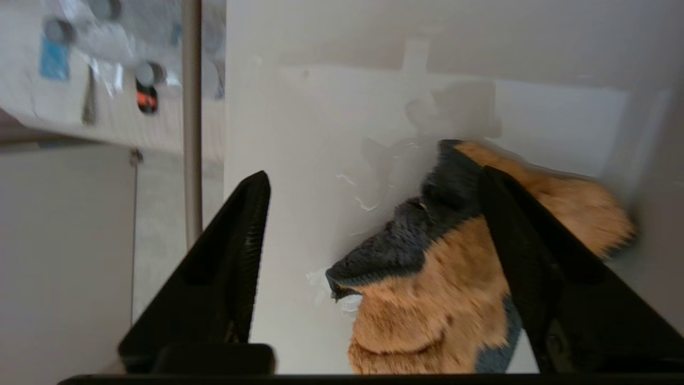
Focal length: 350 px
The photo places the point at (236, 107) at a depth of 21.9 centimetres.
The distance between the camera and the point at (79, 167) comes out to 109.0 centimetres.
Taking depth into account, the point at (316, 239) and the point at (243, 78) are 11.0 centimetres apart.
Between the point at (243, 78) and the point at (481, 140), the object deeper in the scene is the point at (243, 78).
The distance between the lens and the point at (363, 120) is 19.8 centimetres.
From the point at (304, 213) to the point at (236, 107) it is 8.0 centimetres.
The point at (316, 239) is at a depth of 22.4 centimetres.
